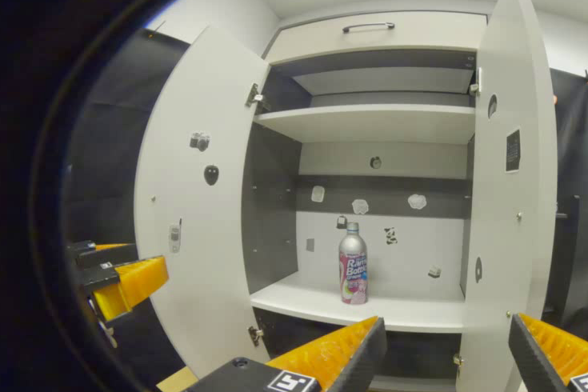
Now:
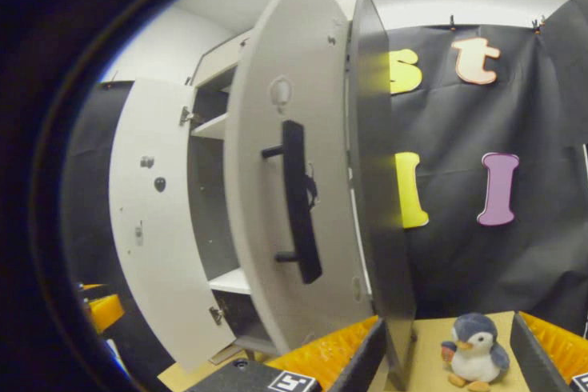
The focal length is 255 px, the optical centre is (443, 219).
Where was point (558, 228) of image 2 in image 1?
[580, 269]
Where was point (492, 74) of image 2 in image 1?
hidden
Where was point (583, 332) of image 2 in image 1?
hidden
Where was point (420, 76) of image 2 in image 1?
hidden
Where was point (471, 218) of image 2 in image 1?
hidden
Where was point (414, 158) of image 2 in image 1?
hidden
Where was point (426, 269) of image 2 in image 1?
hidden
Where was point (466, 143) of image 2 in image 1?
hidden
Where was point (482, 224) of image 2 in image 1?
hidden
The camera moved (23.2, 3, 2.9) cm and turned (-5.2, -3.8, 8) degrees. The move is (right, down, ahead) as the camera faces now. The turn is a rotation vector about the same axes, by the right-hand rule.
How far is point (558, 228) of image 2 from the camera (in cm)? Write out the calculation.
Match in image 1: (580, 269)
Lens distortion: too large to triangulate
Depth ≈ 91.0 cm
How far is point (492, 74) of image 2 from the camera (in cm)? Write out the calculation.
Match in image 1: hidden, so can't triangulate
Depth ≈ 84.0 cm
